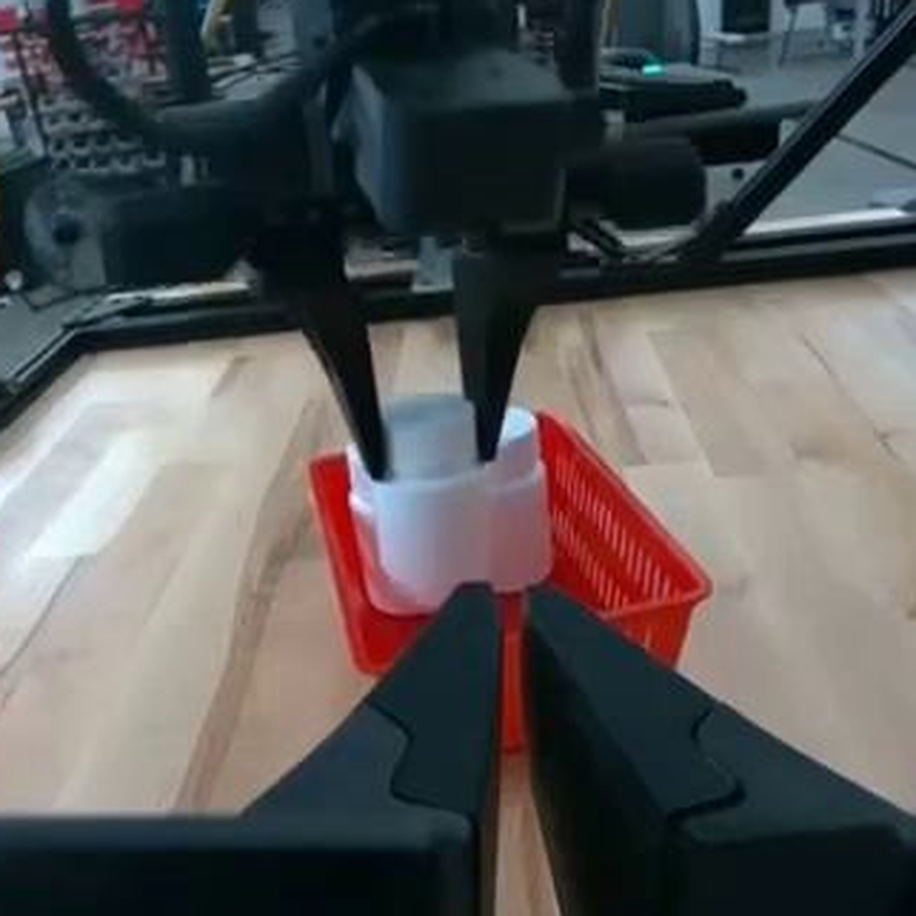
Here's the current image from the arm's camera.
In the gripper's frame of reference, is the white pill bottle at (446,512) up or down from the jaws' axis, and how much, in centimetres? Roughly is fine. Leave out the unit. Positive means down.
7
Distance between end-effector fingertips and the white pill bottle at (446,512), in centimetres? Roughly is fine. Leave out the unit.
22
